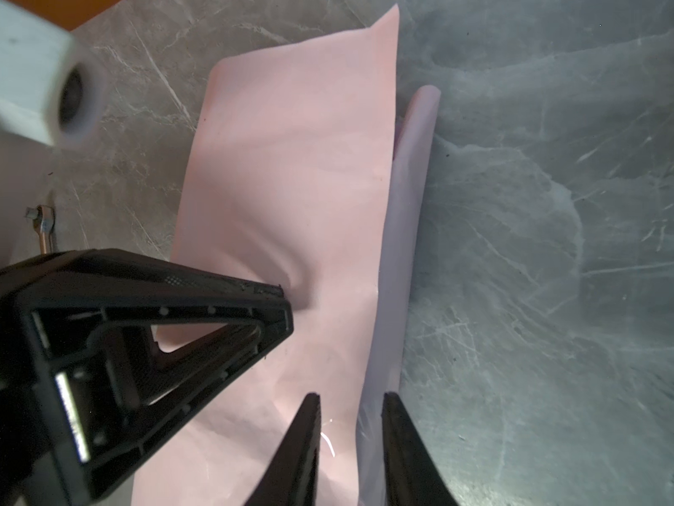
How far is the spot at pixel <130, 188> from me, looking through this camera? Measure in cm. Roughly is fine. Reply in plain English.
The range from the camera to the spot at pixel <130, 188> is 35 cm.
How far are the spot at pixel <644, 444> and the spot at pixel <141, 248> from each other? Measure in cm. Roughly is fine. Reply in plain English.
The distance separating the spot at pixel <644, 444> and the spot at pixel <141, 248> is roughly 43 cm.
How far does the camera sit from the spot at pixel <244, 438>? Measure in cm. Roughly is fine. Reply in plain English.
The range from the camera to the spot at pixel <244, 438> is 14 cm.
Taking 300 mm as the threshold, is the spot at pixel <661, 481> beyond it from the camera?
No
